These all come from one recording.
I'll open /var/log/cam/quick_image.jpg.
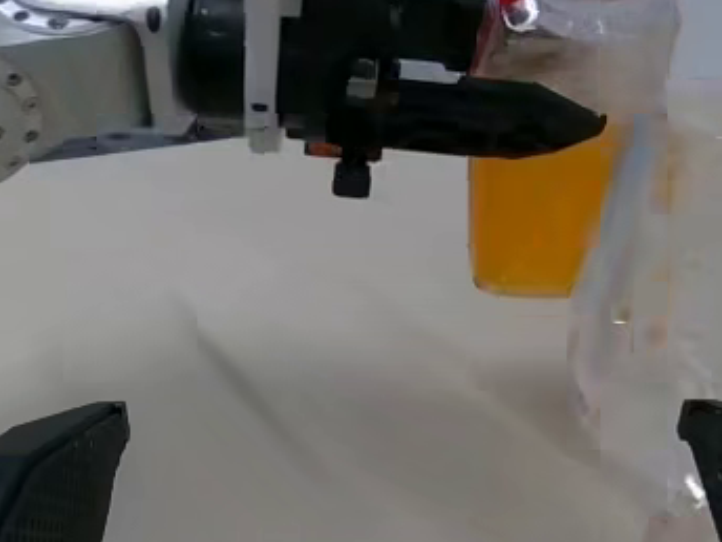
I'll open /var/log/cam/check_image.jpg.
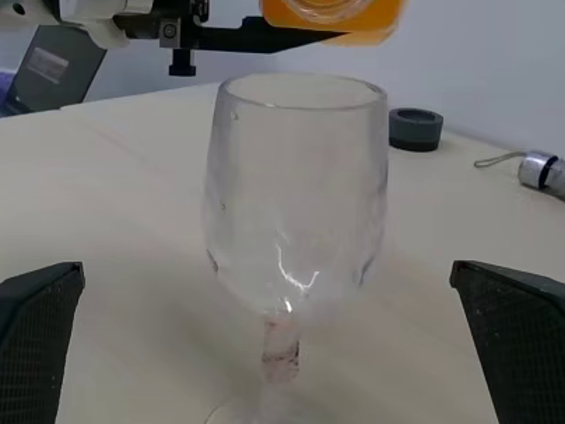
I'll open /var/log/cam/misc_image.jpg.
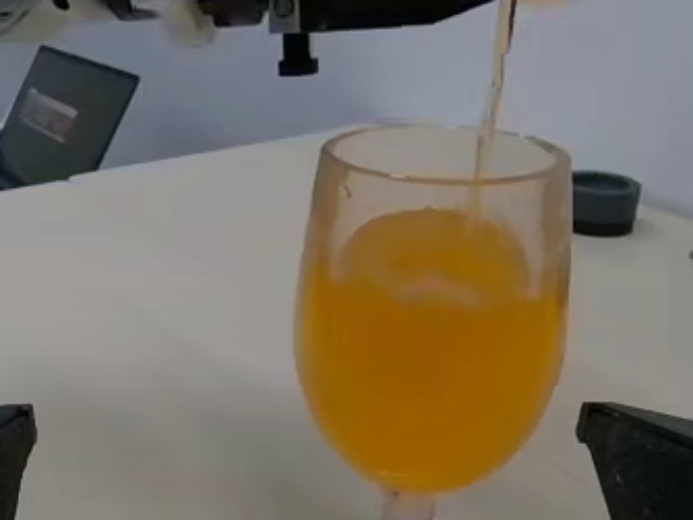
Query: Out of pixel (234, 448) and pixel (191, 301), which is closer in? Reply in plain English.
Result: I'd say pixel (234, 448).
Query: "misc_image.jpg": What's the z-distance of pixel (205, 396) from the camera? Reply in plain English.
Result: It's 16.4 in away.
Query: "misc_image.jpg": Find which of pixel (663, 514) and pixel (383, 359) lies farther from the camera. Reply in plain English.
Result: Pixel (383, 359) lies farther out.
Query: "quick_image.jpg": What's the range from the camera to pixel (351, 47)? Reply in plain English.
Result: That's 10.8 in.
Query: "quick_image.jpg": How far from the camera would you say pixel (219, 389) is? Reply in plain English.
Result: 15.2 in, roughly.
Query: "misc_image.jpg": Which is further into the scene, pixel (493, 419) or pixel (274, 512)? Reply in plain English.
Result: Pixel (274, 512) is deeper.
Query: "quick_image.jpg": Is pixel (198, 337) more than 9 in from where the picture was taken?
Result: yes
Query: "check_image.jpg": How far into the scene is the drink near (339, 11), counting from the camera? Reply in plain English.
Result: Approximately 8.9 in.
